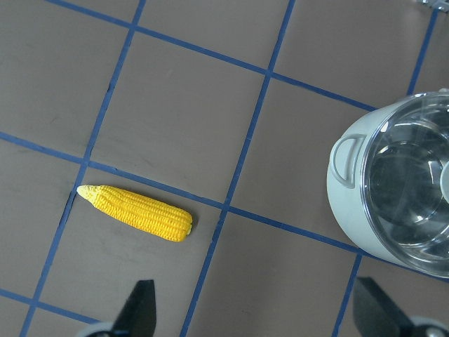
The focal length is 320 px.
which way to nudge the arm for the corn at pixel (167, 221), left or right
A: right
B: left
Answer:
B: left
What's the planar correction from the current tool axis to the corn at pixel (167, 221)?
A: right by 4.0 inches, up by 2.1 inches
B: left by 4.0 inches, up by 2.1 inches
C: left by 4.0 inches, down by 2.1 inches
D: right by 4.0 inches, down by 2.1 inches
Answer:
C: left by 4.0 inches, down by 2.1 inches
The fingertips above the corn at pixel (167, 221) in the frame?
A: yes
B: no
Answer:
B: no
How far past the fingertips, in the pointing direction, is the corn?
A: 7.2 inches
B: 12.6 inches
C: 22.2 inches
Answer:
B: 12.6 inches
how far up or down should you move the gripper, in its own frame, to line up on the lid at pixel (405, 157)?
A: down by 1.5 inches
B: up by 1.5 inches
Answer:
B: up by 1.5 inches
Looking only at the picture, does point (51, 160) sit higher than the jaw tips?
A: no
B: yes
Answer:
B: yes
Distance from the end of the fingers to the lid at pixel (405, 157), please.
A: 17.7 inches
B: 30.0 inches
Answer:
A: 17.7 inches
